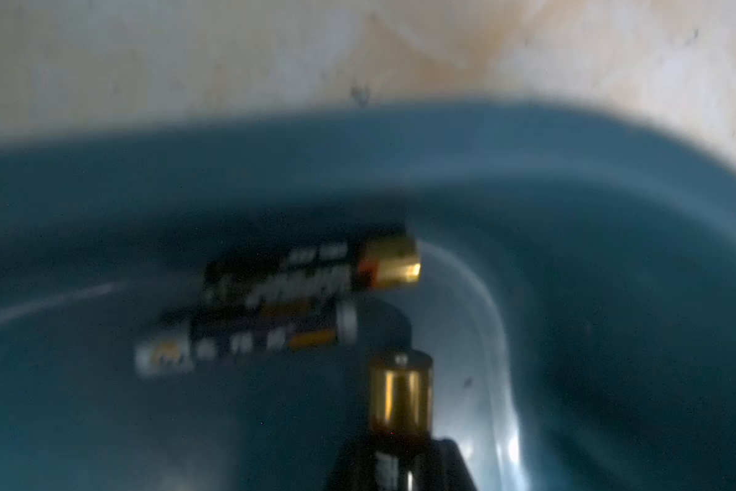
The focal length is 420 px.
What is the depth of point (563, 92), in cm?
10.4
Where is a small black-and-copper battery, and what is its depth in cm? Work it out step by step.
Position in the image: (397, 419)
Endpoints: (372, 471), (425, 472)
Apparent size = sqrt((425 - 372)^2 + (472 - 471)^2) = 53 px
Real size: about 1.0 cm
Distance from the camera = focal length * real size / apparent size = 420 * 1.0 / 53 = 7.9 cm
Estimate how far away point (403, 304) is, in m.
0.094
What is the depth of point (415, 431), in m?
0.080
